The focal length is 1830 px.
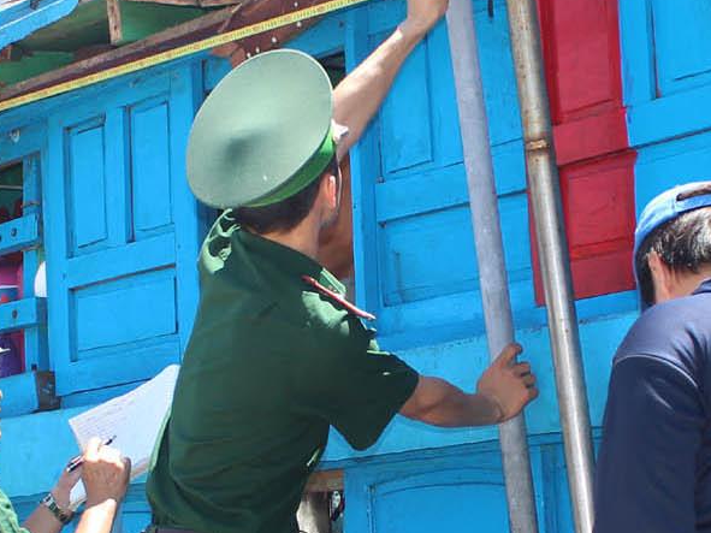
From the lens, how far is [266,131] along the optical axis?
417 centimetres

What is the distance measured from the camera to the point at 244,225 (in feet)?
13.8

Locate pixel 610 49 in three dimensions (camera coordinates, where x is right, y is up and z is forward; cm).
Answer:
(68, 58, 498)

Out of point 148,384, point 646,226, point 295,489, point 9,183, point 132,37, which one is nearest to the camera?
point 646,226

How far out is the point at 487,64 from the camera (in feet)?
17.0

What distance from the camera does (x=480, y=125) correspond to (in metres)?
4.61

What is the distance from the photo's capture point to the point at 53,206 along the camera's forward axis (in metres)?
6.85

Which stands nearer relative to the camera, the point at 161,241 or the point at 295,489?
the point at 295,489

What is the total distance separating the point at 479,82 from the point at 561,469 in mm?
1077

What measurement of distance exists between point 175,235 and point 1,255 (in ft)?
4.28

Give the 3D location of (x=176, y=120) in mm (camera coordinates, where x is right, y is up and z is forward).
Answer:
(-622, 504, 6320)

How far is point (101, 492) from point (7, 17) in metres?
2.80

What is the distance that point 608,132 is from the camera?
4.95 meters

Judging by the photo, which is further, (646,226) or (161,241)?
(161,241)

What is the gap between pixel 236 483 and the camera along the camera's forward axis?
4161 mm

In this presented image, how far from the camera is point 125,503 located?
6.64m

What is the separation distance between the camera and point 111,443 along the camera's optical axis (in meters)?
5.38

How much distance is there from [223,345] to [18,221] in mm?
3142

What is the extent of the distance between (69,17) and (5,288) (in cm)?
138

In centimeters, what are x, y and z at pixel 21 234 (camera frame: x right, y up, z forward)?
(-129, 12, 701)

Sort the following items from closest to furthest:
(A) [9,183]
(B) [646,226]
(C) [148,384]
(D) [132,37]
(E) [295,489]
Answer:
1. (B) [646,226]
2. (E) [295,489]
3. (C) [148,384]
4. (D) [132,37]
5. (A) [9,183]

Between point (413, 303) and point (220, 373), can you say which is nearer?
point (220, 373)

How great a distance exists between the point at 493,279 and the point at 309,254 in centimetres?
53
